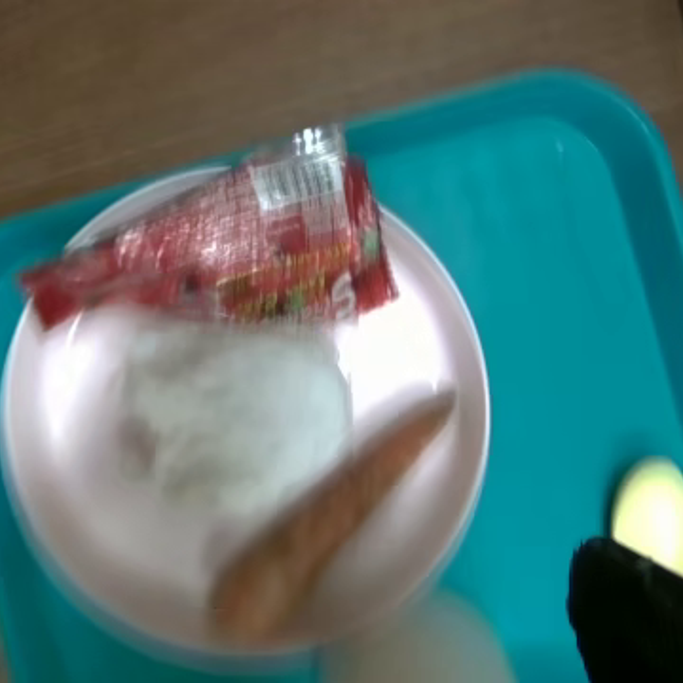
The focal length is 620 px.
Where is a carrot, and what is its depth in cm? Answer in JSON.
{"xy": [325, 513], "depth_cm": 23.1}
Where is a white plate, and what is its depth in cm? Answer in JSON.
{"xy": [52, 496], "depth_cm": 24.7}
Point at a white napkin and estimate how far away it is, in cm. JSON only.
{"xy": [230, 406], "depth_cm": 23.1}
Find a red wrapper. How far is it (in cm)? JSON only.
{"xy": [230, 251], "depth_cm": 21.9}
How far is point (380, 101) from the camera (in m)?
0.260
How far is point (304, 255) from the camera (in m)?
0.223
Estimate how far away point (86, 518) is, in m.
0.251
